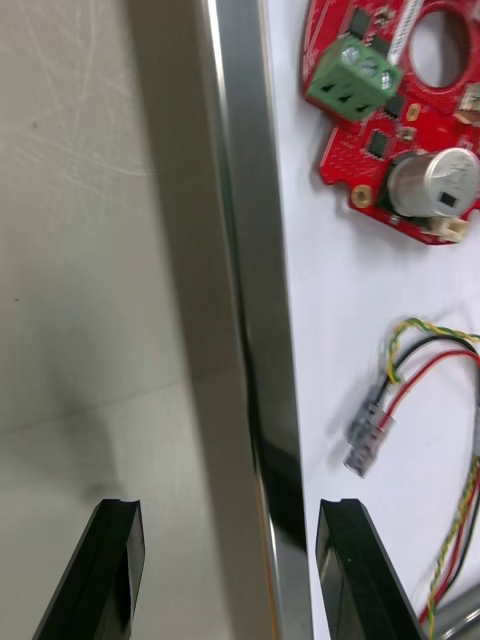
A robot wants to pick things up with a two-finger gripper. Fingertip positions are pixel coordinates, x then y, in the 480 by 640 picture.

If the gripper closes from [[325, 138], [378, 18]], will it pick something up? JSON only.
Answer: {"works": true}

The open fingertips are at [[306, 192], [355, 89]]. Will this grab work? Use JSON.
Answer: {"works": false, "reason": "finger_hits_object"}

